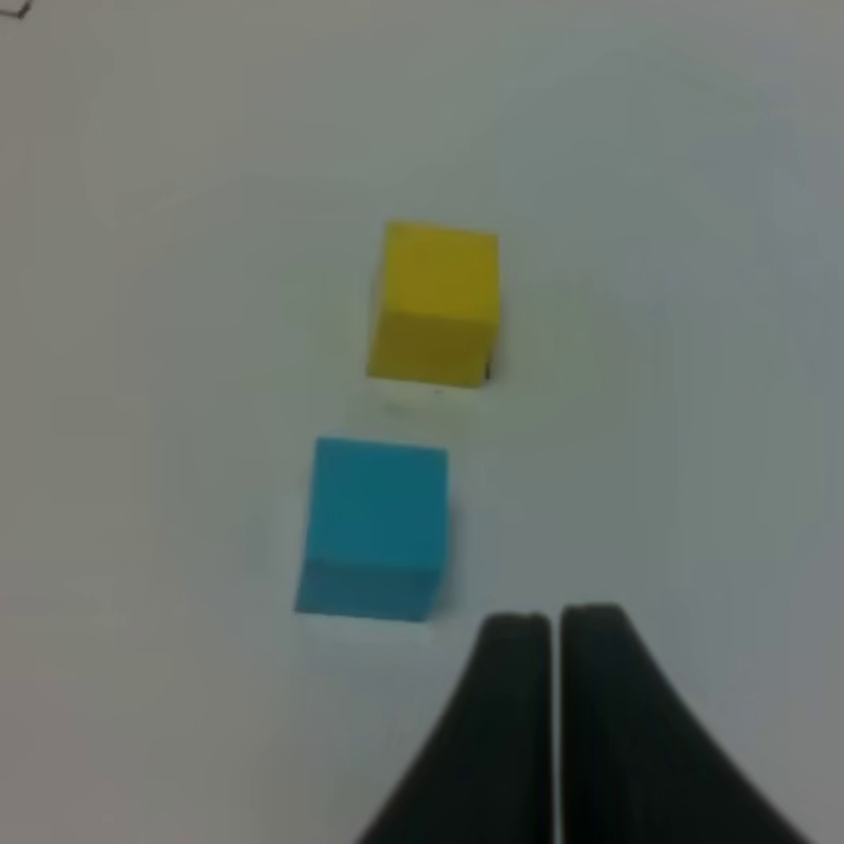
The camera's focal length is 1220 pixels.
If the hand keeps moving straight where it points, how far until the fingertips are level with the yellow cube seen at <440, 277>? The fingertips would come level with the yellow cube seen at <440, 277> after a forward move of 292 millimetres.
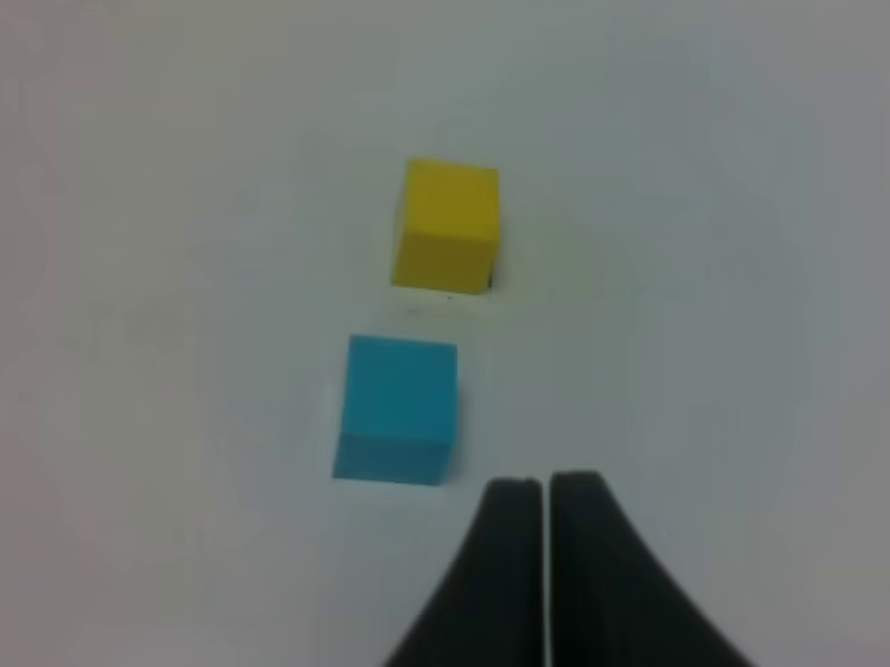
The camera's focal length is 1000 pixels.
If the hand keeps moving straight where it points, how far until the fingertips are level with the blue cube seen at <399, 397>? The fingertips would come level with the blue cube seen at <399, 397> after a forward move of 214 millimetres.
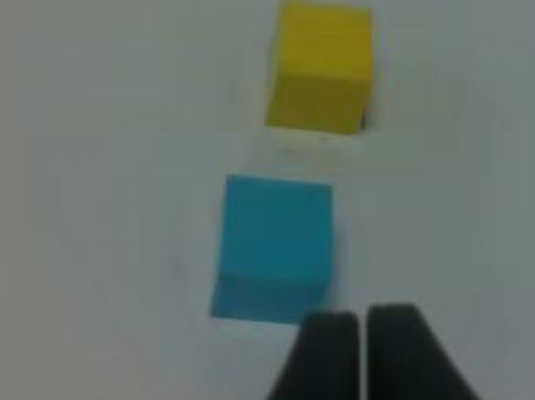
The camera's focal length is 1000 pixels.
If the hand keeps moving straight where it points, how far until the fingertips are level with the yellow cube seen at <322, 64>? The fingertips would come level with the yellow cube seen at <322, 64> after a forward move of 283 millimetres.
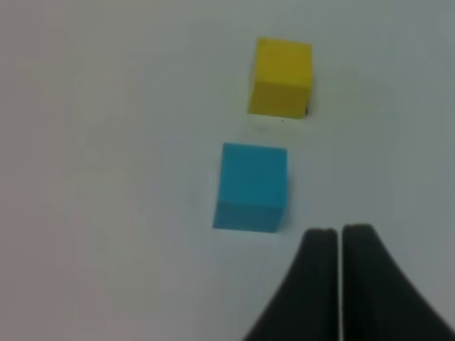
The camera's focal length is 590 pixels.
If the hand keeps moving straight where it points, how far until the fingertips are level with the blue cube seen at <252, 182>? The fingertips would come level with the blue cube seen at <252, 182> after a forward move of 213 millimetres.
